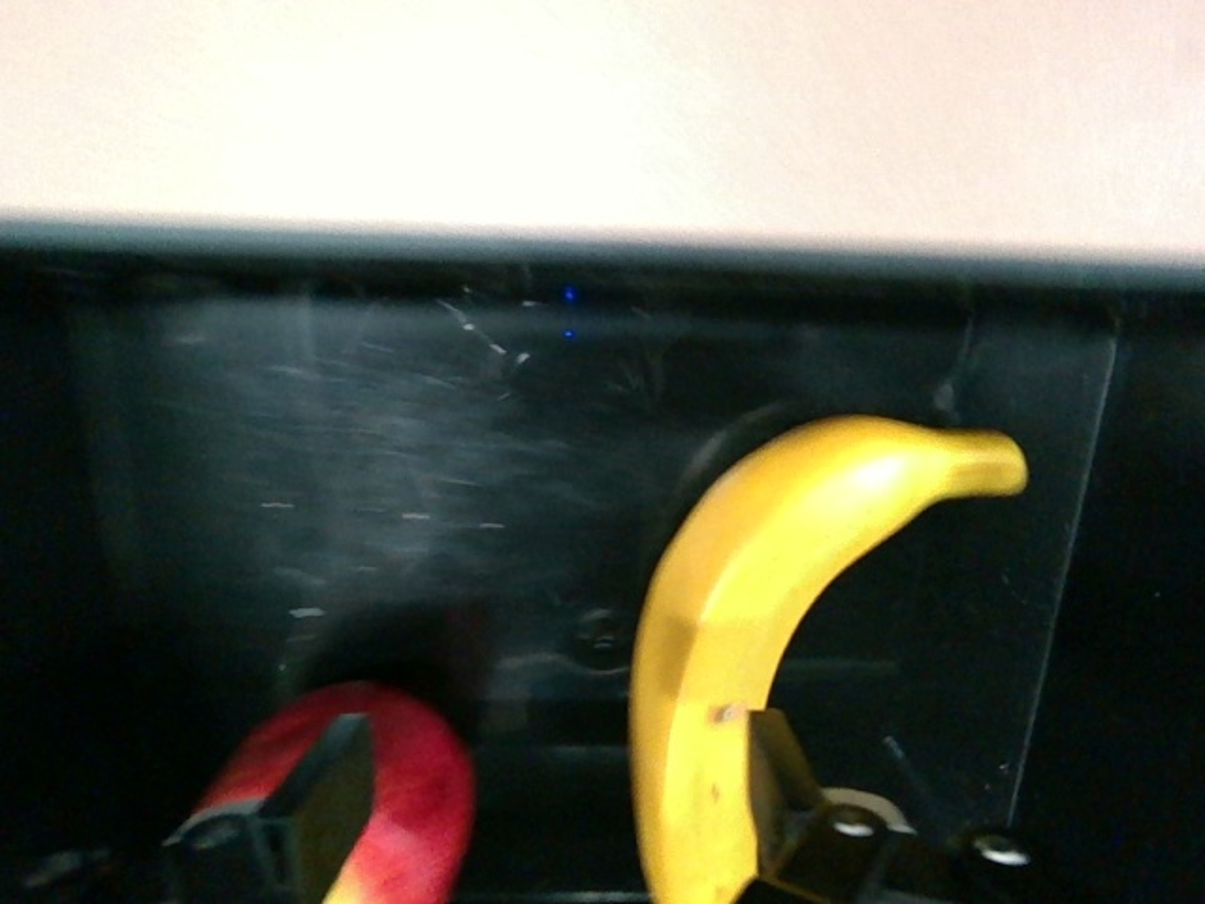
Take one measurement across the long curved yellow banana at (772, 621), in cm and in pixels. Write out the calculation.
Real span ≈ 13.8 cm
Opposite edges: (636, 819), (908, 425)
Apparent span = √((908 − 636)² + (819 − 425)²) = 479 px
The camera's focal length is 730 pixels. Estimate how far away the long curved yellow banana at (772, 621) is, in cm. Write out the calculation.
Distance from the camera = focal length × real span ÷ apparent span = 730 × 13.8 ÷ 479 = 21.0 cm
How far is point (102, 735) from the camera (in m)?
0.212
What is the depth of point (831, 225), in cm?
20.2
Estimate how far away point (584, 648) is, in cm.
23.4
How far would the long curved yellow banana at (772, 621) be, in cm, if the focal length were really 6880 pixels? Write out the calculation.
Distance from the camera = focal length × real span ÷ apparent span = 6880 × 13.8 ÷ 479 = 198.2 cm
